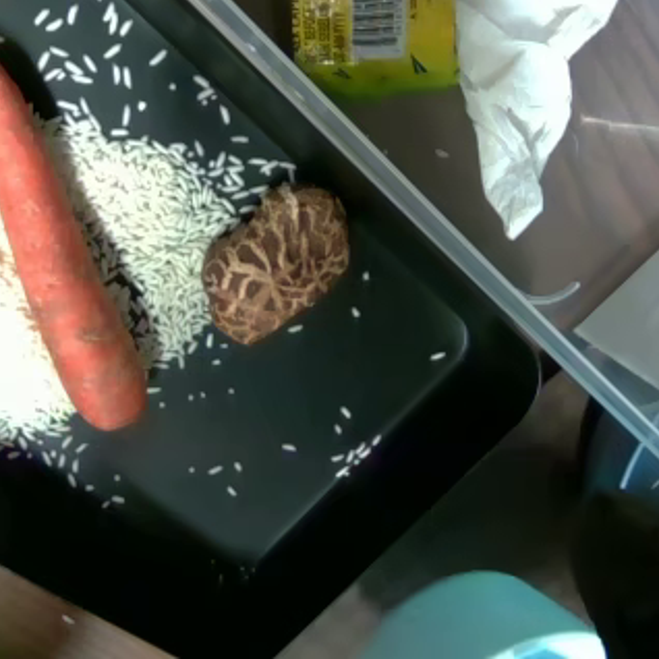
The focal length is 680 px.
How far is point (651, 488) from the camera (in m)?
0.333
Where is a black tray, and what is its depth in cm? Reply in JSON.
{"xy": [210, 568], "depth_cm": 30.8}
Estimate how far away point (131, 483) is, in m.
0.285
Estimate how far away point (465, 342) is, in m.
0.290
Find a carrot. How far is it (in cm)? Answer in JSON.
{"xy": [90, 345], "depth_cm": 22.9}
